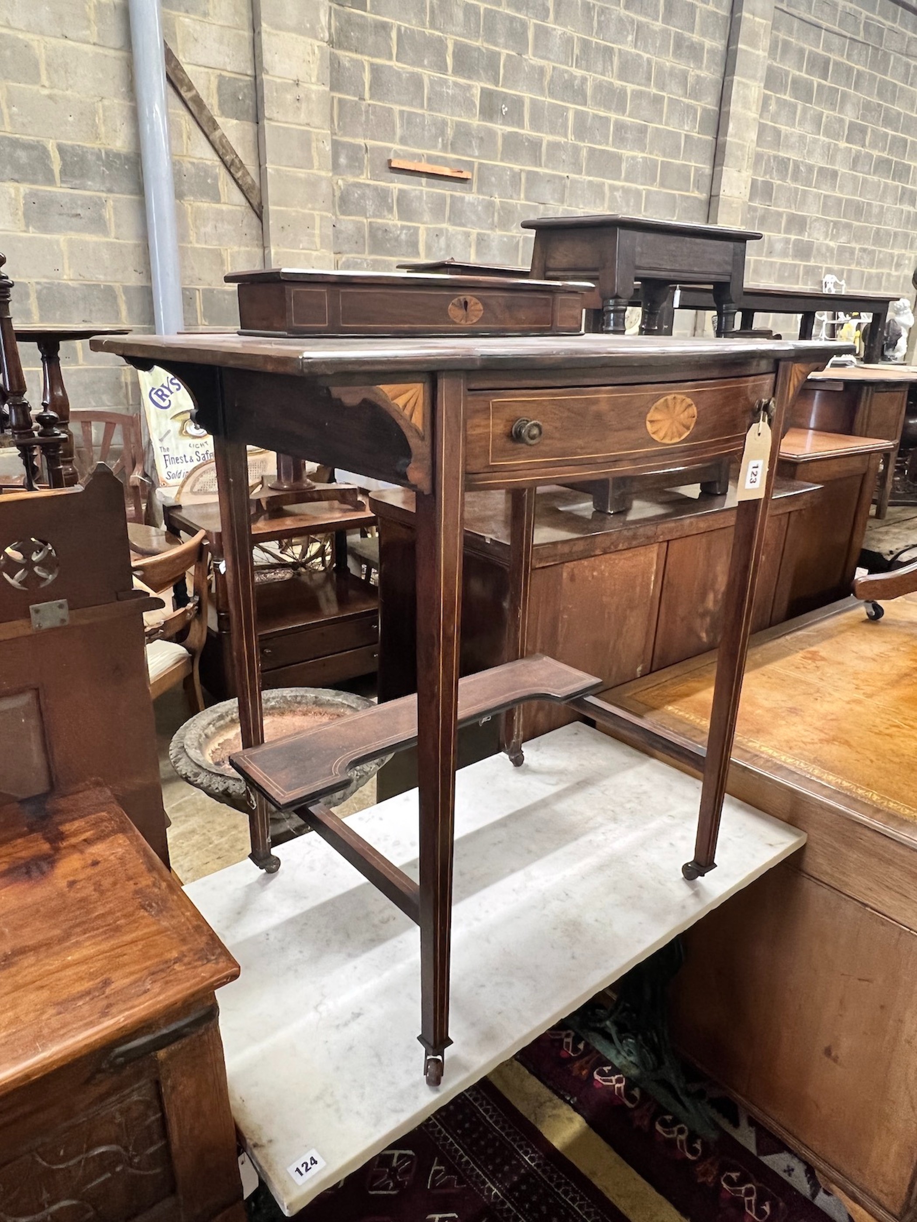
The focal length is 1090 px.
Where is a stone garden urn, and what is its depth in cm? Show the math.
Location: (279, 720)
Edges: (171, 764), (369, 703)
Span in pixels = √((369 - 171)² + (764 - 703)²) = 207 px
Actual span ≈ 37.8 cm
Distance from the camera = focal length · actual span / span in pixels = 1090 · 37.8 / 207 = 199.0 cm
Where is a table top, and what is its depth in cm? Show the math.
Location: (453, 351)
Edges: (92, 344), (850, 351)
Span in pixels = √((850 - 92)² + (351 - 344)²) = 758 px
Actual span ≈ 75.7 cm
Distance from the camera = focal length · actual span / span in pixels = 1090 · 75.7 / 758 = 108.9 cm
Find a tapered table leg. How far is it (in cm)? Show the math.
Location: (440, 711)
Edges: (430, 1083), (445, 374)
Span in pixels = √((445 - 430)² + (1083 - 374)²) = 709 px
Actual span ≈ 73.8 cm
Distance from the camera = focal length · actual span / span in pixels = 1090 · 73.8 / 709 = 113.5 cm
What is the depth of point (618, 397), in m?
1.200
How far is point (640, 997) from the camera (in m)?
1.780
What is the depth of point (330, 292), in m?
1.201
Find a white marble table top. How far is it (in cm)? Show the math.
Location: (509, 943)
Edges: (230, 1080), (739, 802)
Span in pixels = √((739 - 230)² + (1080 - 802)²) = 580 px
Actual span ≈ 76.7 cm
Distance from the camera = focal length · actual span / span in pixels = 1090 · 76.7 / 580 = 144.1 cm
